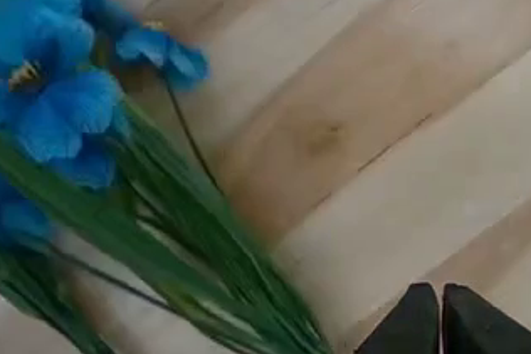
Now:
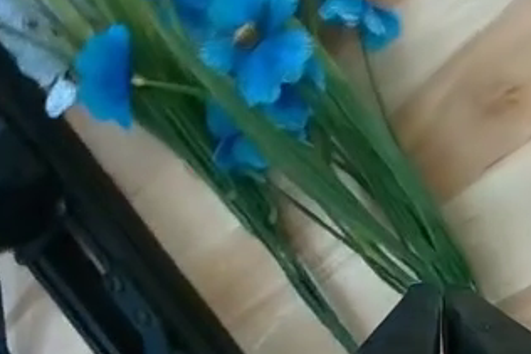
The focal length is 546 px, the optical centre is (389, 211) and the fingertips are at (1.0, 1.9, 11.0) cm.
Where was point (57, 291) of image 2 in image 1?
out of view
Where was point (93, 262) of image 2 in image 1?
out of view
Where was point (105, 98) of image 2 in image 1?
out of view
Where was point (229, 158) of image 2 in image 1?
out of view
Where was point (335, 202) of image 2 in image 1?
[151, 259]
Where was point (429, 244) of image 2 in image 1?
[264, 291]
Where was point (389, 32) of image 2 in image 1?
[198, 73]
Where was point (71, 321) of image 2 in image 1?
out of view
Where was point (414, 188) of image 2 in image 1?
[242, 235]
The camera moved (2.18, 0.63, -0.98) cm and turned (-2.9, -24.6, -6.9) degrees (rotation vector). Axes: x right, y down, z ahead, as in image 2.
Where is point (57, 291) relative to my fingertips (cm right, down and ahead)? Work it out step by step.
In image 1: out of view, so can't triangulate
Estimated depth ≈ 29.3 cm
Right of the camera ≈ -18.0 cm
Down from the camera ≈ 4.3 cm
From the fingertips = (right, down, depth) − fingertips = (-18.0, 4.3, 29.3) − (1.0, 1.9, 11.0) = (-19.0, 2.4, 18.3) cm
Between the fingers? no
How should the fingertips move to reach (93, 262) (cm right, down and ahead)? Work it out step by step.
In image 1: out of view, so can't triangulate
Estimated depth ≈ 27.3 cm
Right of the camera ≈ -15.0 cm
Down from the camera ≈ 2.6 cm
From the fingertips = (right, down, depth) − fingertips = (-15.0, 2.6, 27.3) − (1.0, 1.9, 11.0) = (-16.0, 0.7, 16.3) cm
Between the fingers? no
